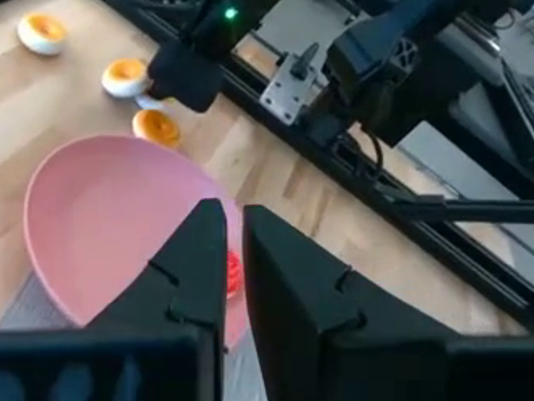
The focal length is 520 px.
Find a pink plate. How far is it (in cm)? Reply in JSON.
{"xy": [115, 190], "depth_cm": 43.5}
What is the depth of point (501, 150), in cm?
86.8
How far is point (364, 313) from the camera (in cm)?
6.3
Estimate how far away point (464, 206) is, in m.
0.603
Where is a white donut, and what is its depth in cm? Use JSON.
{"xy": [39, 29], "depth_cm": 51.3}
